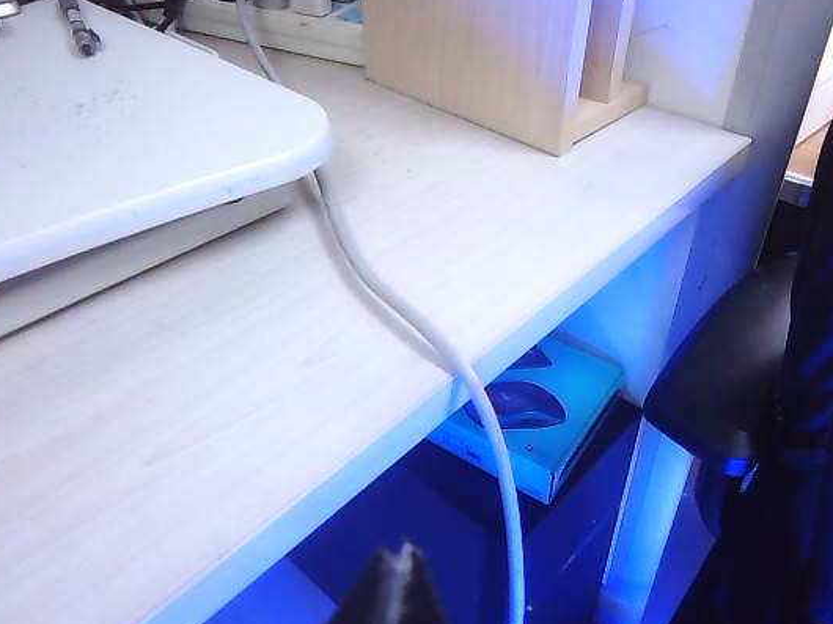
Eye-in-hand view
Tell the distance of the fingers tips to the armrest located at column 725, row 376.
About 0.392 m.
